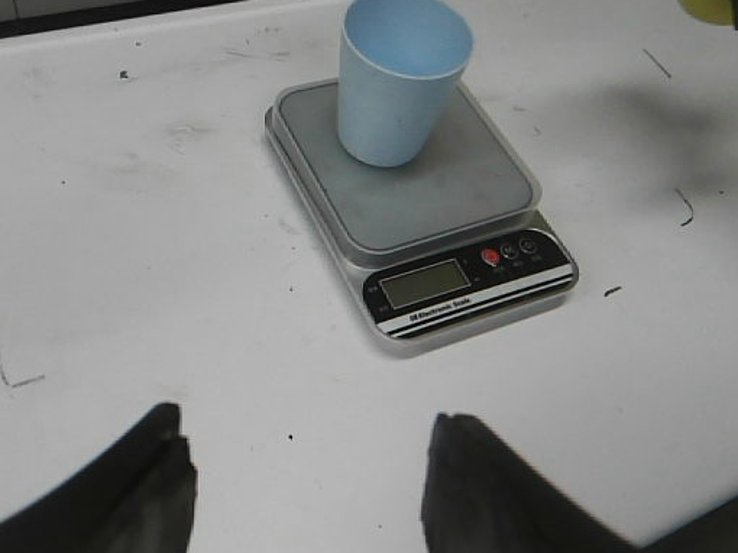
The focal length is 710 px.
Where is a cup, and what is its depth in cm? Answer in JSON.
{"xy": [405, 44], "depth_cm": 43.6}
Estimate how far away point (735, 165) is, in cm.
56.0
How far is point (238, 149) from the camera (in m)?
0.496
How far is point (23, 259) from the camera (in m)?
0.423
